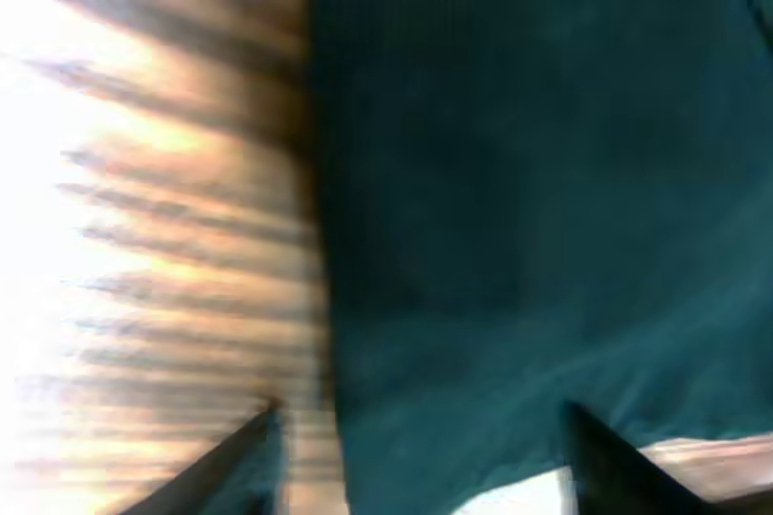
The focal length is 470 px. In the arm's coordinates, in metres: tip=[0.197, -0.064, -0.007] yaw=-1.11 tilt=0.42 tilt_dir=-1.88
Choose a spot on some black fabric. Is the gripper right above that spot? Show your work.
Black fabric: at (600, 163)
Going straight down, the gripper lands at: (413, 394)
Gap right in the image ≈ 0.032 m
Gap up in the image ≈ 0.050 m
Image right, in the arm's axes = (cos(yaw), sin(yaw)) = (cos(-1.11), sin(-1.11)) = (0.445, -0.896)
Image up, in the arm's axes = (-sin(yaw), cos(yaw)) = (0.896, 0.445)
Move = gap right * image right + gap up * image up = 0.032 * (0.445, -0.896) + 0.050 * (0.896, 0.445) = (0.059, -0.006) m
Goal = tip + move = (0.197, -0.064) + (0.059, -0.006) = (0.256, -0.070) m
Length of the move = sqrt(0.059^2 + (-0.006)^2) = 0.059 m
Lined up (within 0.02 m)? 0.059 >= 0.02, so no
